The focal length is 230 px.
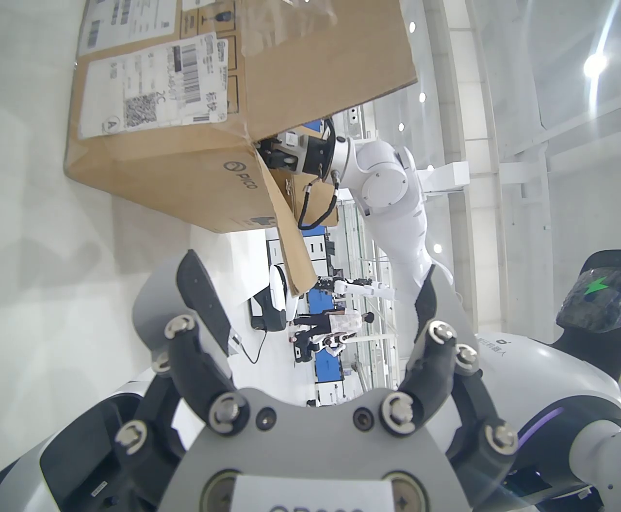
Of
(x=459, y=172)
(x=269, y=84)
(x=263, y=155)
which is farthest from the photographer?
(x=459, y=172)

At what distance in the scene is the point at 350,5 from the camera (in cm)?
15.3

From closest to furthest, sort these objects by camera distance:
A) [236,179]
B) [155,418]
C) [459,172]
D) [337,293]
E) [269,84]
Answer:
1. [155,418]
2. [269,84]
3. [236,179]
4. [337,293]
5. [459,172]

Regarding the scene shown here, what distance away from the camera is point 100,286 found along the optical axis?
0.20 meters

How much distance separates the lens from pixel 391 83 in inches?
5.41

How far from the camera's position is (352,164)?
0.35 meters

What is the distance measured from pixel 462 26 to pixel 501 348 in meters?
6.40

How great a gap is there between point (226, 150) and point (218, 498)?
189mm

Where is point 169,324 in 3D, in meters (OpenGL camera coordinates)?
(-0.051, -0.023, -0.078)

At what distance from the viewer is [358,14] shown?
150mm

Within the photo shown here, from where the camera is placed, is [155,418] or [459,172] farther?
[459,172]

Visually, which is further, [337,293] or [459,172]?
[459,172]

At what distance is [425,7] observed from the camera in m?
4.40

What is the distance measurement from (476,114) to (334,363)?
625.2cm

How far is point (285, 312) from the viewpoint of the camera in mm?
2477

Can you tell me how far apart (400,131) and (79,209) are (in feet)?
22.86

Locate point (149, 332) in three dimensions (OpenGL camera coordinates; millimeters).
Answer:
(-59, -27, -79)

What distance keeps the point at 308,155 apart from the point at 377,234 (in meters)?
0.20

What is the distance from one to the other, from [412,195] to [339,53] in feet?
0.90

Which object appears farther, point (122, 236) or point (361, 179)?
point (361, 179)

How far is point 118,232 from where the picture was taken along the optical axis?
0.755 ft

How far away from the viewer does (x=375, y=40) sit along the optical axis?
0.473ft

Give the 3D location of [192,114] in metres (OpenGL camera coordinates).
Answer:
(-0.097, 0.109, -0.173)
